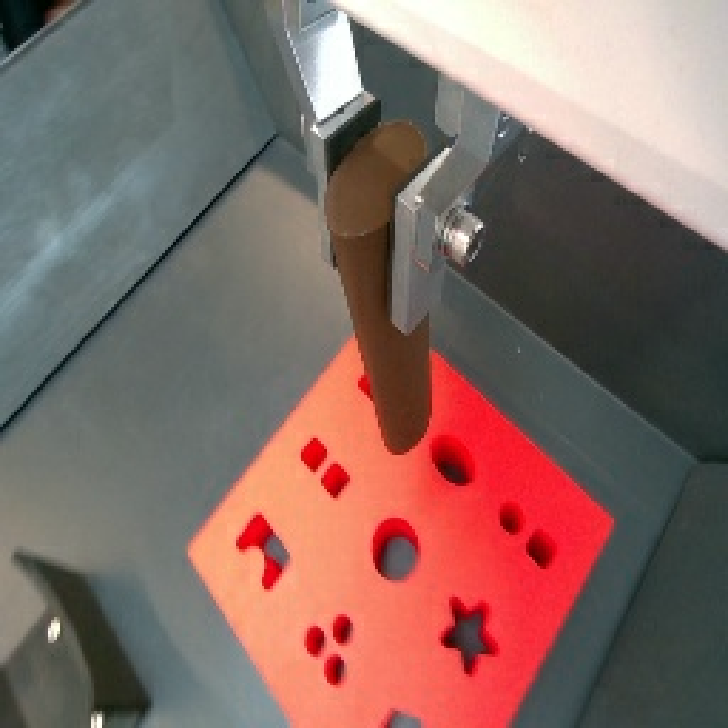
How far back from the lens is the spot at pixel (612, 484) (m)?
0.373

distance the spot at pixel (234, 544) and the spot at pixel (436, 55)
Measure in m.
0.321

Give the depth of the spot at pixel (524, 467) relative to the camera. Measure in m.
0.338

